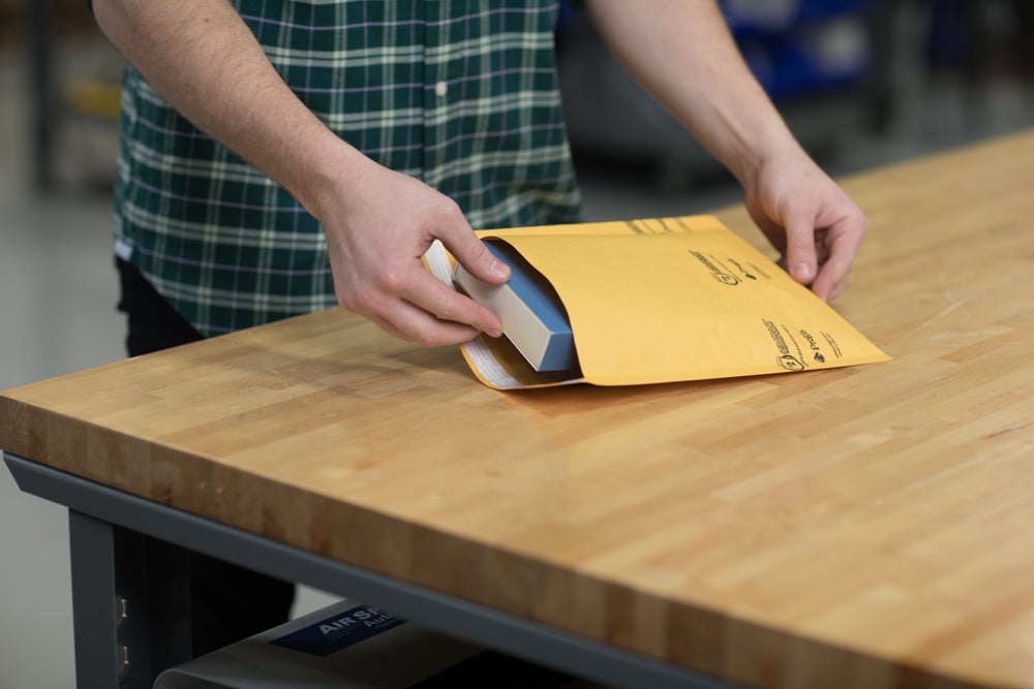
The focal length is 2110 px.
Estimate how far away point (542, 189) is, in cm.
203.3
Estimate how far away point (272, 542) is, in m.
1.376
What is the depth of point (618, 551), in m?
1.273
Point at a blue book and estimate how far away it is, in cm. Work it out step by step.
Pixel: (525, 311)
Edge pixels: (485, 242), (571, 368)
Size in the image = sqrt((571 - 485)^2 + (368 - 242)^2) = 153 px
Actual size ≈ 11.0 cm
Depth = focal length * actual size / size in the image = 2110 * 11.0 / 153 = 151.7 cm
